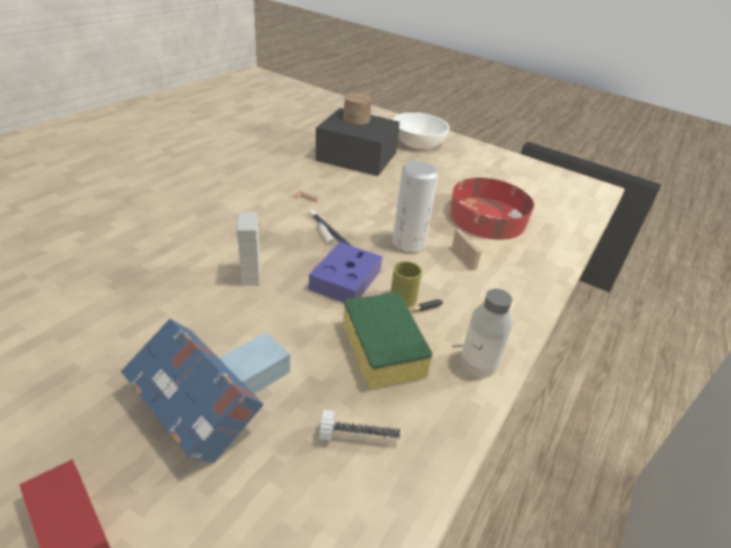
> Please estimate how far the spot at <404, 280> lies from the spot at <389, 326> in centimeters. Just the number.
8.5
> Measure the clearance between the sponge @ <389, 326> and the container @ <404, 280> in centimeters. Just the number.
1.7
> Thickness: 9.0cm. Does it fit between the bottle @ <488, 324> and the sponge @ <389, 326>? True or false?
false
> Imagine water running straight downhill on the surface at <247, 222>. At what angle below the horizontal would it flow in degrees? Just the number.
0
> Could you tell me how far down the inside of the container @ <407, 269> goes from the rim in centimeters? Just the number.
4.4
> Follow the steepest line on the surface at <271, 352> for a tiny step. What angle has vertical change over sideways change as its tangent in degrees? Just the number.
0
